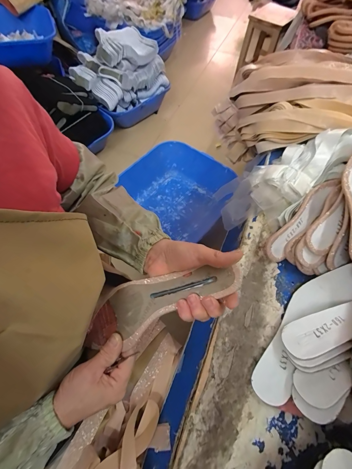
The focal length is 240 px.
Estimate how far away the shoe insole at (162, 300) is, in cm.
31.4
